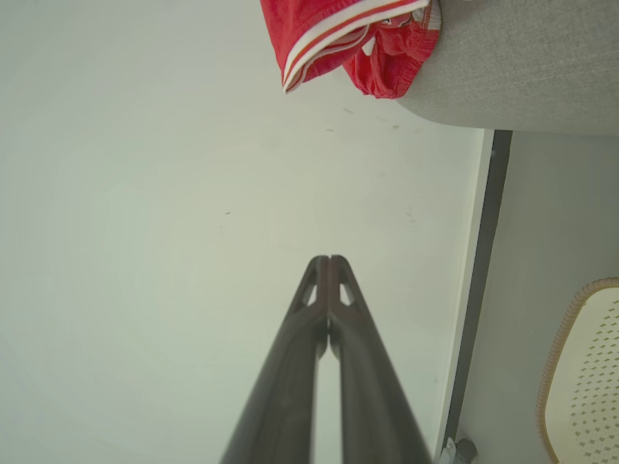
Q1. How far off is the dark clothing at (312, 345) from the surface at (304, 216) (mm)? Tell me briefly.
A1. I don't see any dark clothing in this image.

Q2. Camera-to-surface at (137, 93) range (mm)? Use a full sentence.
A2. The z-distance from the camera to the surface at (137, 93) is 564 millimeters.

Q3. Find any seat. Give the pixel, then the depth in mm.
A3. (573, 64), 151 millimeters

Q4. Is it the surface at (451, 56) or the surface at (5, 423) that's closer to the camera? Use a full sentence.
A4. Between the surface at (5, 423) and the surface at (451, 56), the nearer to the camera turns out to be the surface at (451, 56).

